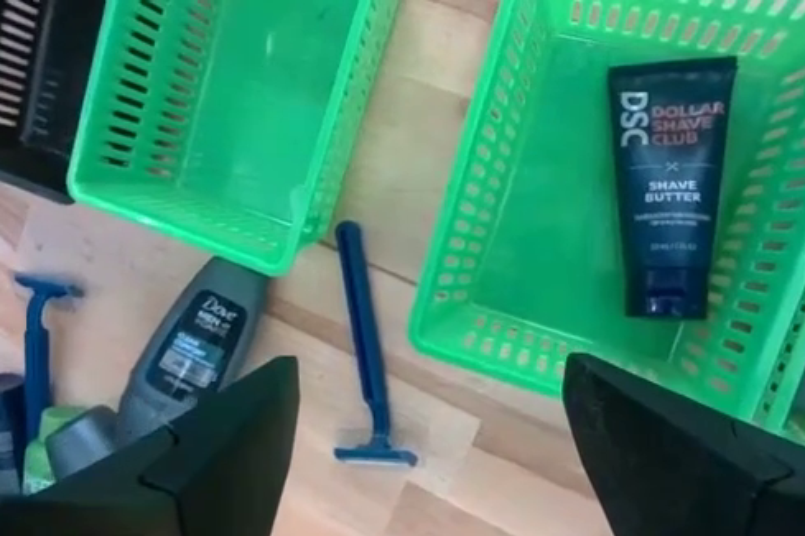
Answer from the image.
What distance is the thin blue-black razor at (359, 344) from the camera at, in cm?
roughly 25.3 cm
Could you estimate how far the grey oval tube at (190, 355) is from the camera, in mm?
roughly 248 mm
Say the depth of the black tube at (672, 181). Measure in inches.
roughly 7.8 in
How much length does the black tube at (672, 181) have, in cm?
roughly 10.1 cm
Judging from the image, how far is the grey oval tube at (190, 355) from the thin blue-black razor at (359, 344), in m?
roughly 0.078 m
